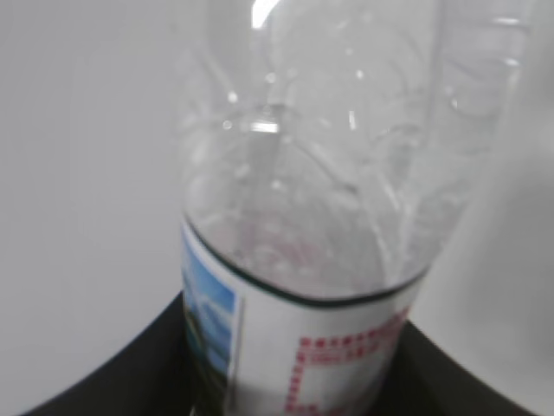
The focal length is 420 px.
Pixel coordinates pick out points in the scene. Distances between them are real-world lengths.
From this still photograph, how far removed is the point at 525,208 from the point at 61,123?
0.960 feet

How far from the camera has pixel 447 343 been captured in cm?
26.6

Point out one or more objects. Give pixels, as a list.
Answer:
- clear bottle (329, 172)

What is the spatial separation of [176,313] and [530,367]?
0.615ft

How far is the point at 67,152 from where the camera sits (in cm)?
30.4

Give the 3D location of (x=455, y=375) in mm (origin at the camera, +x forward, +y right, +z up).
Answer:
(78, 33, -33)

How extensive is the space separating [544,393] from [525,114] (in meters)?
0.129

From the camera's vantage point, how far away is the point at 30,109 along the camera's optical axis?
0.991 ft

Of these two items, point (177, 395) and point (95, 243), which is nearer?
point (177, 395)

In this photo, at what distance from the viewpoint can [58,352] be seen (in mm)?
302

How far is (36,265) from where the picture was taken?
12.08 inches

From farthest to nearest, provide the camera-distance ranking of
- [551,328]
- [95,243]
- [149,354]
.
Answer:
[95,243] > [551,328] > [149,354]

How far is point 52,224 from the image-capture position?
0.988 ft

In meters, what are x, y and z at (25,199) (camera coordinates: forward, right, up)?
(0.308, -0.180, -0.004)

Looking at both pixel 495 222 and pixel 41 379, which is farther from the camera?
pixel 41 379

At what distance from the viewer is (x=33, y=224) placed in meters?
0.301

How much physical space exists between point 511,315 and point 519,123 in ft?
0.310

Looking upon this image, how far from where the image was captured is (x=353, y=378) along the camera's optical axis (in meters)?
0.076
